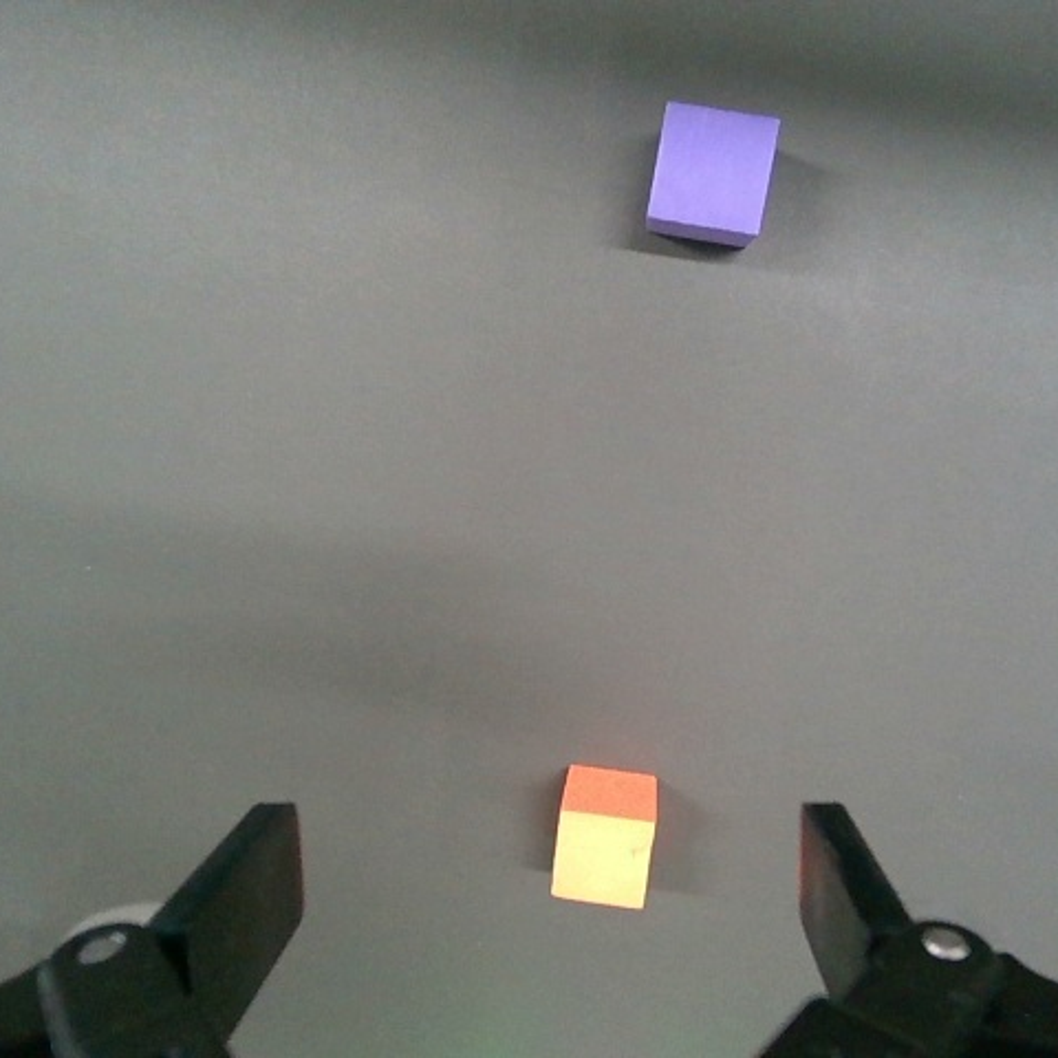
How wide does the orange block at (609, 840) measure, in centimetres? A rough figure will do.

Looks like 6cm.

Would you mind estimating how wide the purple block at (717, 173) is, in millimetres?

Just about 64mm.

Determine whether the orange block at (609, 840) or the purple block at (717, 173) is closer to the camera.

The purple block, by the look of it.

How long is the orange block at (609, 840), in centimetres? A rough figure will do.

Roughly 9cm at its longest.

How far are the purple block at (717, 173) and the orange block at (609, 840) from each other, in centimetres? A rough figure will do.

roughly 40cm

